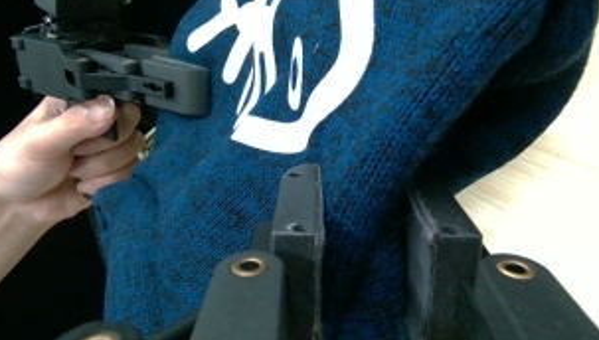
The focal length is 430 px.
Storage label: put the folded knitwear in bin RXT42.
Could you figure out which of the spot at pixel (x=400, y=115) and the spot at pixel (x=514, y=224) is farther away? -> The spot at pixel (x=514, y=224)
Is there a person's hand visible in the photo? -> Yes, a hand is visible on the left side.
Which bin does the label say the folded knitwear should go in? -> Bin RXT42
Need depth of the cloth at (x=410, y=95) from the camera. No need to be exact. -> 0.09 metres
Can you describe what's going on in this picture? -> A blue knitted fabric item with a white printed design is held up in front of a pair of black gripper jaws. On the left, a hand is holding another black gripper-like device against the fabric. The background is dark on the left, with a pale surface on the right.
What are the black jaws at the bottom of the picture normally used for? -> Gripping and holding objects
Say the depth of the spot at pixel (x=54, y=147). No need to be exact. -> 0.23 metres
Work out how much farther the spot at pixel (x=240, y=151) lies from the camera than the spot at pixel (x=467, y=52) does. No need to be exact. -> 0.08 metres
